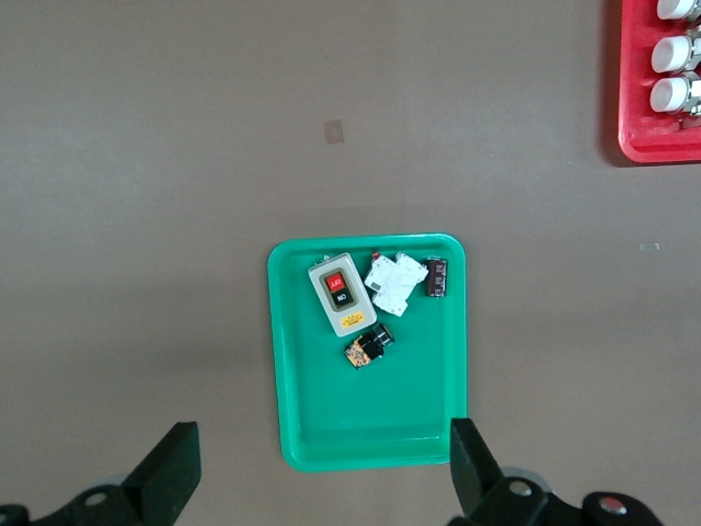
The depth of the point at (1, 317) is 584 mm.
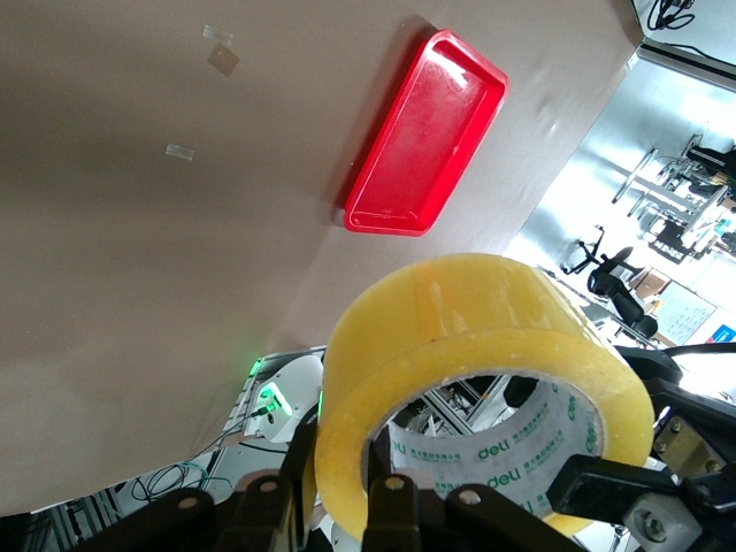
The depth of the point at (642, 447) is 144 mm.
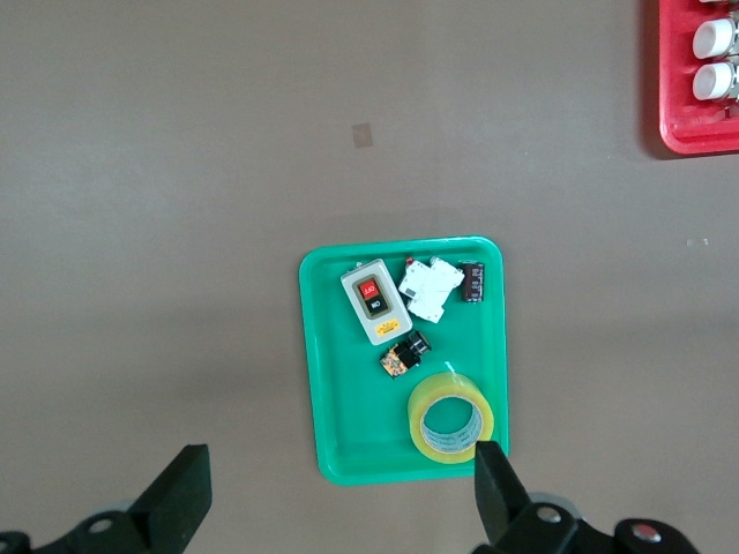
The depth of the point at (21, 338) is 613 mm.
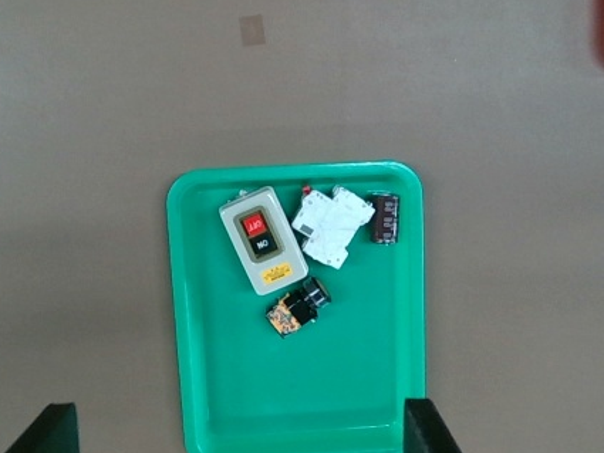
The depth of the point at (596, 135) is 605 mm.
